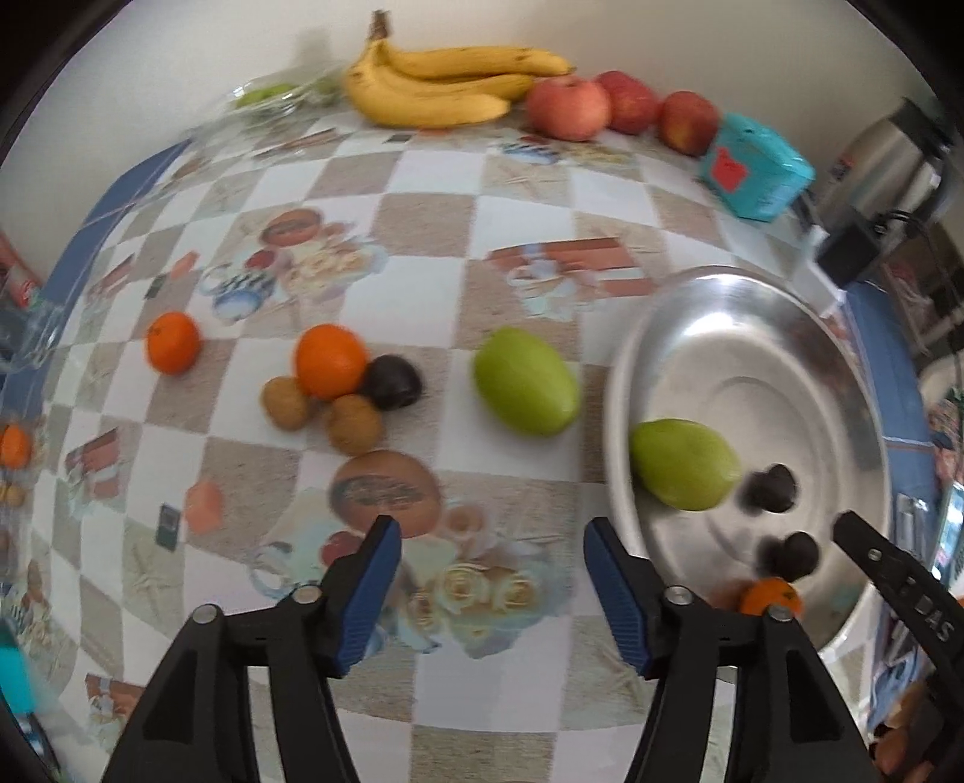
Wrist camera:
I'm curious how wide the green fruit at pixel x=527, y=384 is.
Around 4.7cm
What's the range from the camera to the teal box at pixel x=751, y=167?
Around 19.2cm
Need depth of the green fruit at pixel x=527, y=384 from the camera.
Around 14.1cm
